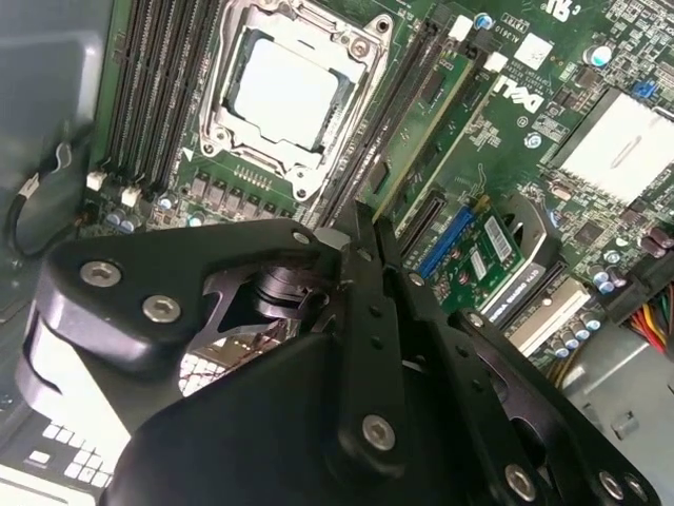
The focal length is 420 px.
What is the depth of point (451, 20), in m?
0.174
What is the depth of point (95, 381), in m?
0.067
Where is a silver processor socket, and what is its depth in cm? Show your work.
Location: (285, 89)
Opposite edges: (211, 76), (362, 112)
Size in pixels = √((362 − 211)² + (112 − 76)²) = 155 px
Real size ≈ 7.7 cm
Distance from the camera = focal length × real size / size in pixels = 420 × 7.7 / 155 = 20.9 cm
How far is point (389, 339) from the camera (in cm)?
8.8
